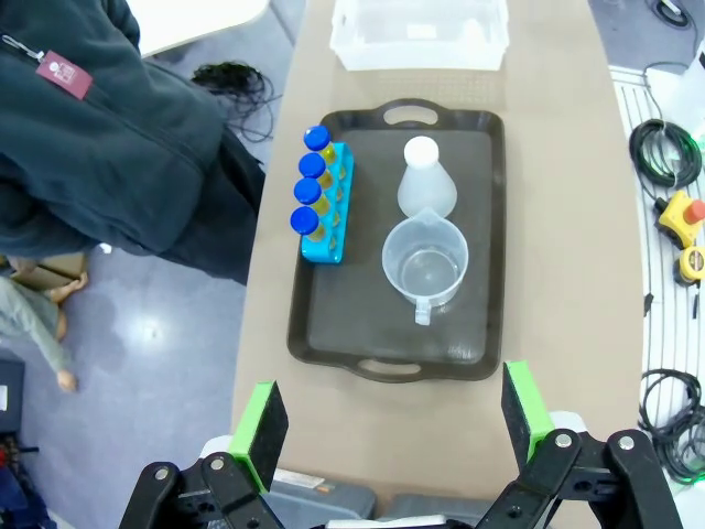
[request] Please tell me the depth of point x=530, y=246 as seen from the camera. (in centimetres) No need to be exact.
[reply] Somewhere near 53 cm.
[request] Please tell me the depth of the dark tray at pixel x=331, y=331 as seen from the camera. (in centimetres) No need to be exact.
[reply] Somewhere near 56 cm.
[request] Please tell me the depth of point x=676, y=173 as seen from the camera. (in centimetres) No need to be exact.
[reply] Somewhere near 59 cm.
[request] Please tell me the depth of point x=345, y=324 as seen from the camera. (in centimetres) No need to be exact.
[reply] Somewhere near 56 cm.
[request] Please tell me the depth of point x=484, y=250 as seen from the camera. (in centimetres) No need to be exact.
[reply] Somewhere near 53 cm.
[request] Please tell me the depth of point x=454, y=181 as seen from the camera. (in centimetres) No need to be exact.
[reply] Somewhere near 57 cm.
